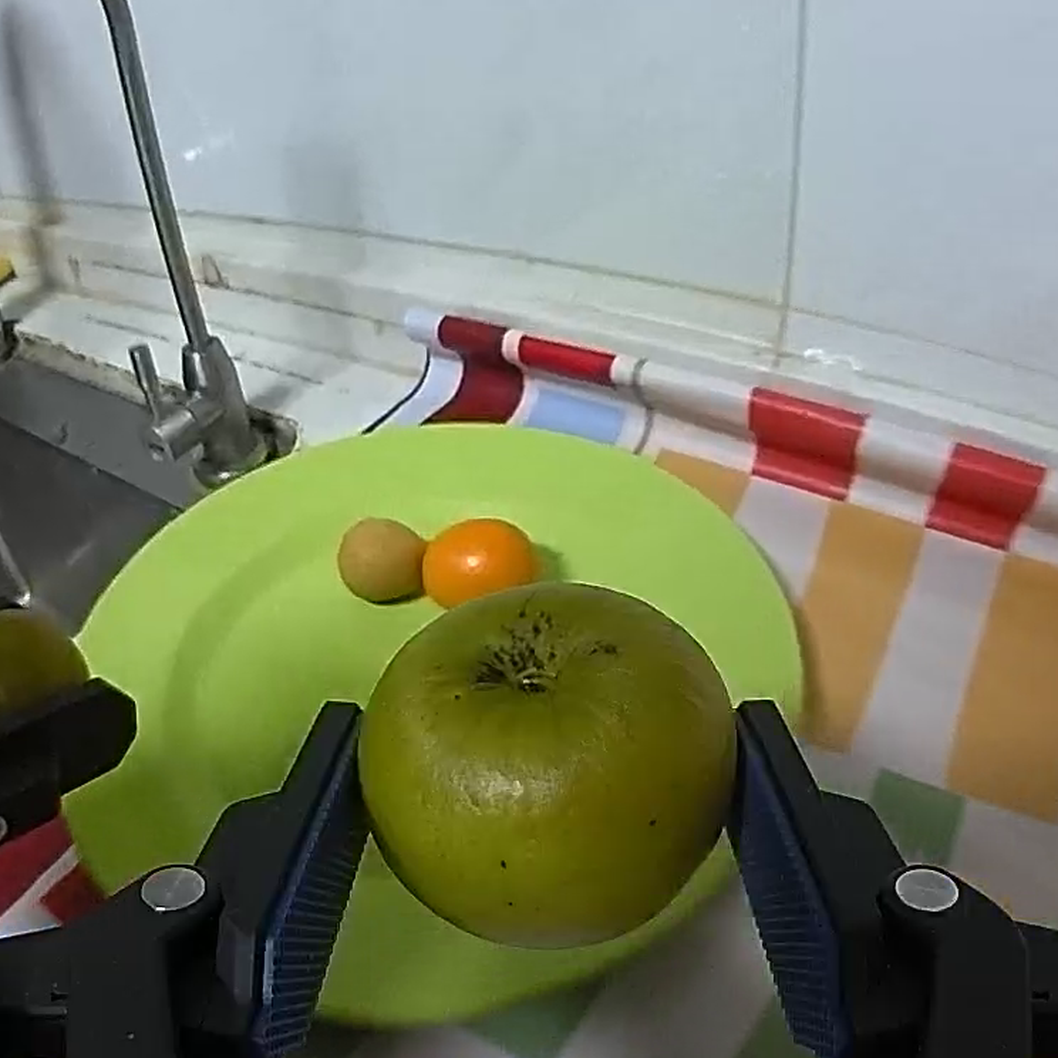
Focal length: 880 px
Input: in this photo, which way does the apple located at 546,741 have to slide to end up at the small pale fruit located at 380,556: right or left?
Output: Left
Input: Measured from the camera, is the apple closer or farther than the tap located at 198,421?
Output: Closer
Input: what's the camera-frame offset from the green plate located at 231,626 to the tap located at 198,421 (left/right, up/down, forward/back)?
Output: 4.4 centimetres to the left, 7.4 centimetres up and 7.8 centimetres forward
